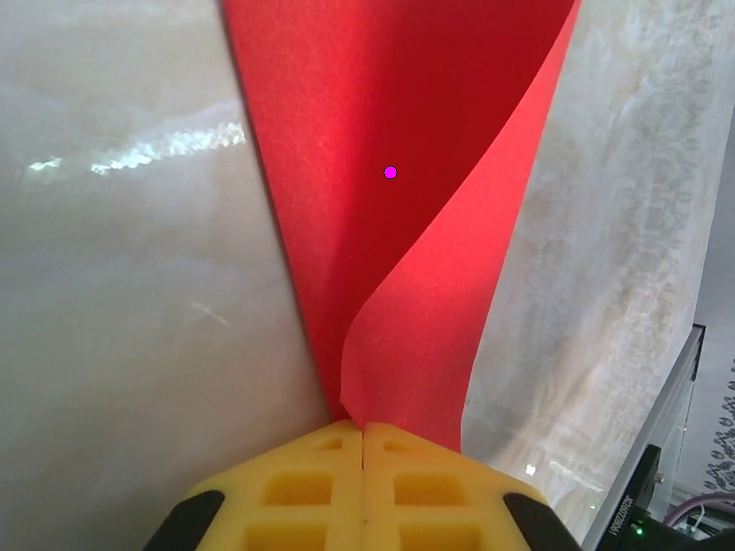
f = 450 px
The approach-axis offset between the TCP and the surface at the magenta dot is 1.5 centimeters.
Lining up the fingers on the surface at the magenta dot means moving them 0.5 centimeters right and 5.3 centimeters up.
